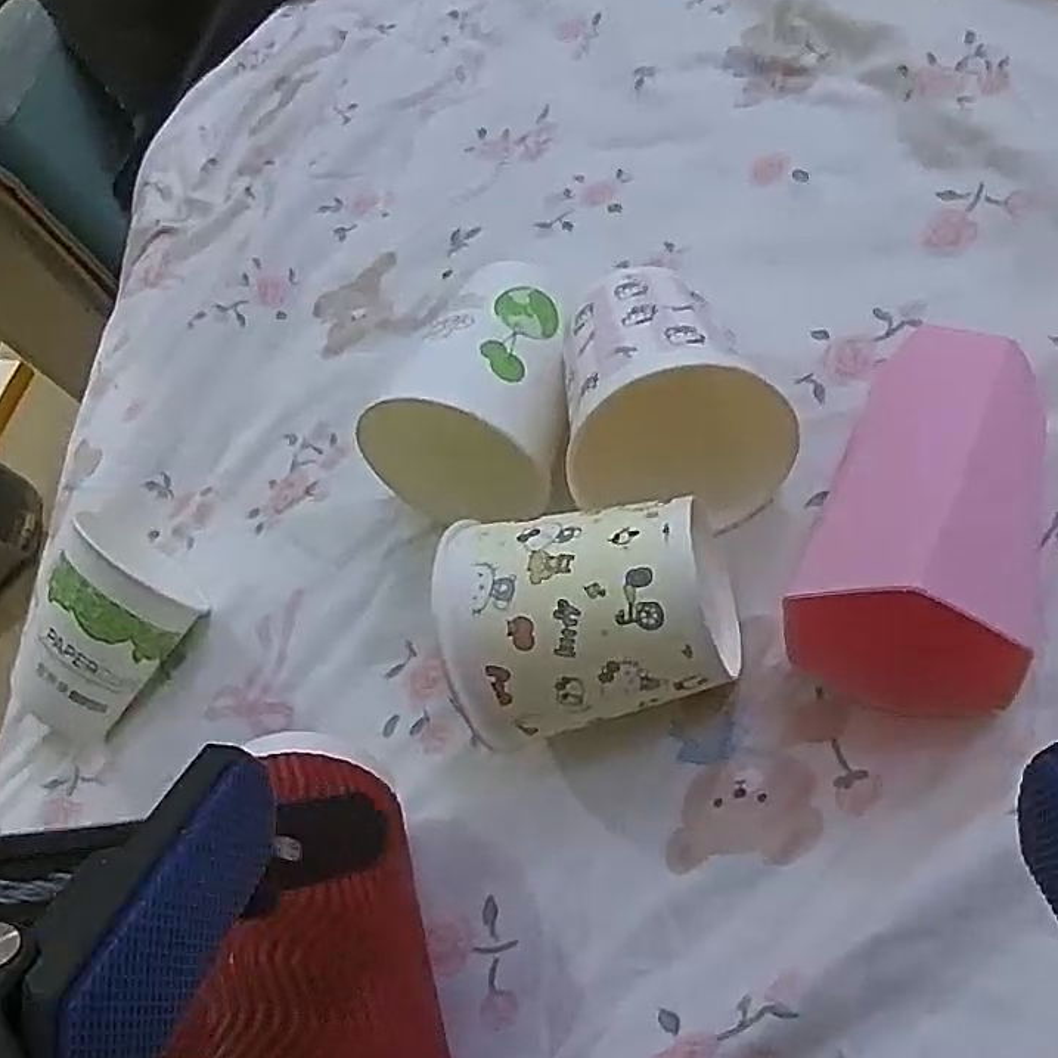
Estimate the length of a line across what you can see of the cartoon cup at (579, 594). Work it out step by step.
Physical size ≈ 5.7 cm
Endpoints: (556, 515), (615, 716)
Size in pixels = √((615 − 556)² + (716 − 515)²) = 209 px
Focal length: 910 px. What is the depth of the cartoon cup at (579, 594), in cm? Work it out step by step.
Distance = focal length × physical size ÷ size in pixels = 910 × 5.7 ÷ 209 = 24.8 cm
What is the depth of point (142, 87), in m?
0.650
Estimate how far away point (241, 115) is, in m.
0.615
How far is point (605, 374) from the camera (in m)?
0.258
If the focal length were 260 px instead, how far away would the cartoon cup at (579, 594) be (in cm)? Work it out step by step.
Distance = focal length × physical size ÷ size in pixels = 260 × 5.7 ÷ 209 = 7.1 cm
